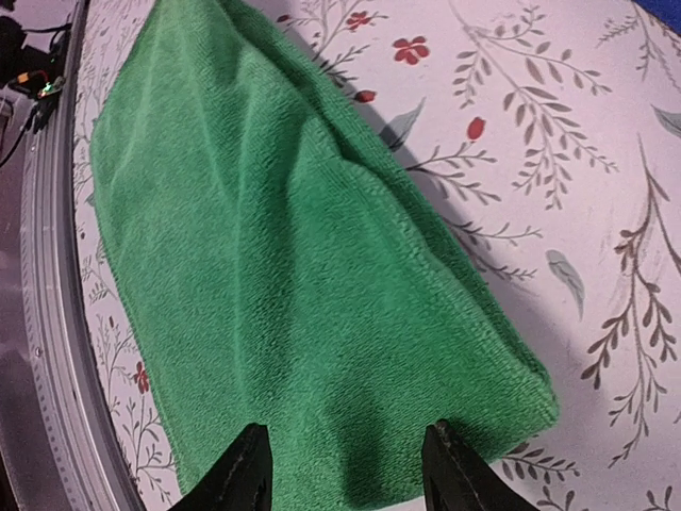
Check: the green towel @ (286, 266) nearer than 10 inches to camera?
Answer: yes
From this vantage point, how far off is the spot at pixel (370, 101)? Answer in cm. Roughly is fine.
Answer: 14 centimetres
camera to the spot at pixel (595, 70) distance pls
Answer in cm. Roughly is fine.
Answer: 10 centimetres
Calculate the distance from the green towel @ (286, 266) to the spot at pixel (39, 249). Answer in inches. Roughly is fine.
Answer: 13 inches
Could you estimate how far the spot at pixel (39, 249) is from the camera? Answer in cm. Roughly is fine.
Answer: 29 centimetres
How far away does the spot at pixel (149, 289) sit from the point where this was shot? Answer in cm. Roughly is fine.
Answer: 17 centimetres
